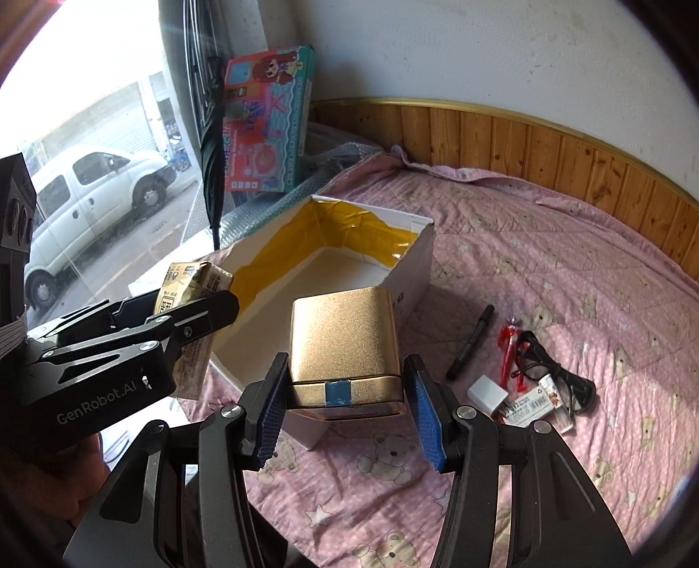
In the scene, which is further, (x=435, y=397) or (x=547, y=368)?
(x=547, y=368)

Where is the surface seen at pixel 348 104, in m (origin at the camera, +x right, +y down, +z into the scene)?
(0.009, -0.613, 0.740)

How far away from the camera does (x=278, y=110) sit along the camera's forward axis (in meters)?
0.640

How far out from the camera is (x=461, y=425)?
0.230ft

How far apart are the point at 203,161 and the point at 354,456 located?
2.491 feet

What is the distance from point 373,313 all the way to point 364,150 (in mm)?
677

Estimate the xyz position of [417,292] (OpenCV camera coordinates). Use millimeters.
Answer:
(100, 4, 368)

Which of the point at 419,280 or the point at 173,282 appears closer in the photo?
the point at 173,282

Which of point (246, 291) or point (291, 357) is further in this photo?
point (246, 291)

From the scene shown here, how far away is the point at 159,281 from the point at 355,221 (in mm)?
508

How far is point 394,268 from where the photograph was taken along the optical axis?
0.898 feet

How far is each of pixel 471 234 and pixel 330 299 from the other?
1.530 ft

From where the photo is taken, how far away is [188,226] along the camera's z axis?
78.2cm

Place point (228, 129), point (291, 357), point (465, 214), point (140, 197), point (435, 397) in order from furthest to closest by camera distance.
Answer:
point (140, 197) > point (228, 129) > point (465, 214) > point (291, 357) > point (435, 397)

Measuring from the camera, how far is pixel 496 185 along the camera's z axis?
1.920 feet

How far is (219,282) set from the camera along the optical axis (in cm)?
13.1

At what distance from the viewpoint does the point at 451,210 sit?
0.542m

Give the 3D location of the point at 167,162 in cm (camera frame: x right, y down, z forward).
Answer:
(-294.1, -208.4, 335.1)

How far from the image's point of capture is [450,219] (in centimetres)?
52.3

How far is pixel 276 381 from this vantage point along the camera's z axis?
0.095 m

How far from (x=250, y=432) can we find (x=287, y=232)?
393mm

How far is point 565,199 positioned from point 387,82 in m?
0.584

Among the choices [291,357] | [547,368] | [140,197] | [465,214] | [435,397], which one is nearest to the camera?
[435,397]
